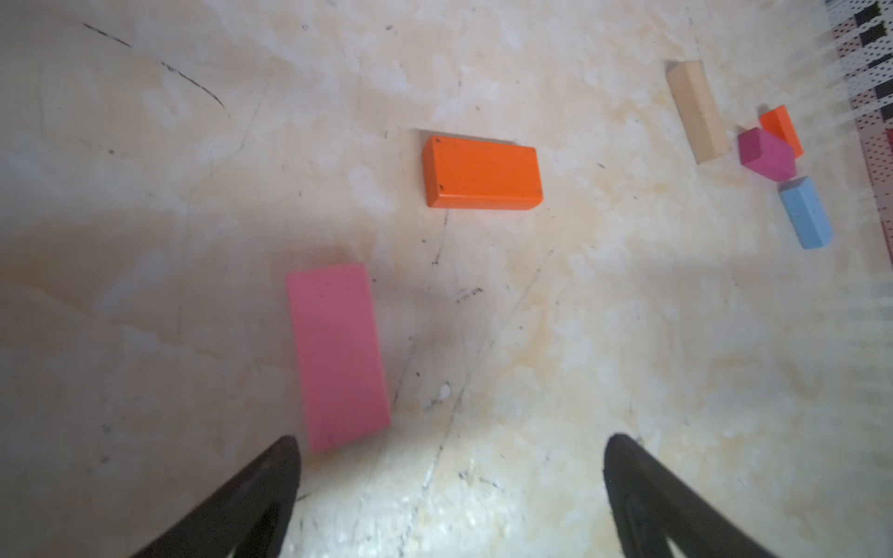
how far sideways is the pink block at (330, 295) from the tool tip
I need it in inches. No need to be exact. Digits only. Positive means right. -2
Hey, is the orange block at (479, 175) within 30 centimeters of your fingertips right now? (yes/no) yes
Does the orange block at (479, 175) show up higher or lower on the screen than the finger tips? higher
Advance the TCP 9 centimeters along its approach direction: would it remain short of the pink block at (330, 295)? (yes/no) no
